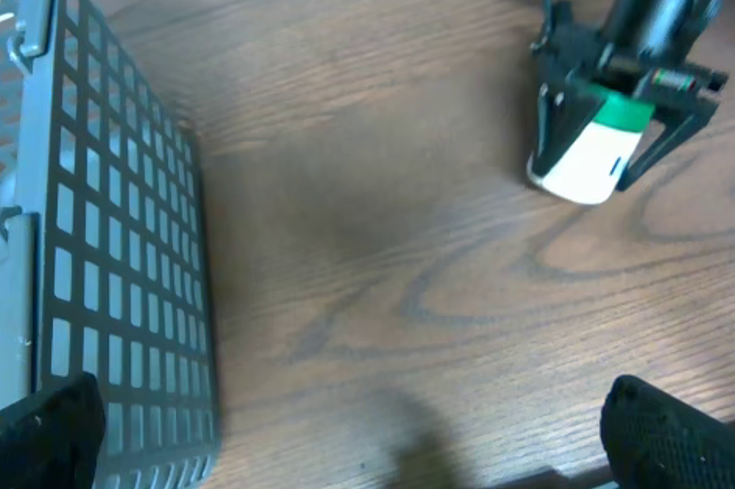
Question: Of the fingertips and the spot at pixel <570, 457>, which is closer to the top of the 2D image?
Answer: The fingertips

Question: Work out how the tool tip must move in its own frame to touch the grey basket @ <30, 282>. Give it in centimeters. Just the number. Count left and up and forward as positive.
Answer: (+12.7, -3.6, +9.6)

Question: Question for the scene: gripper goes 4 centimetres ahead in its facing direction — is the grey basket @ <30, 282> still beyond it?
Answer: Yes

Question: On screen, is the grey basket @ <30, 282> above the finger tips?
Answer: Yes

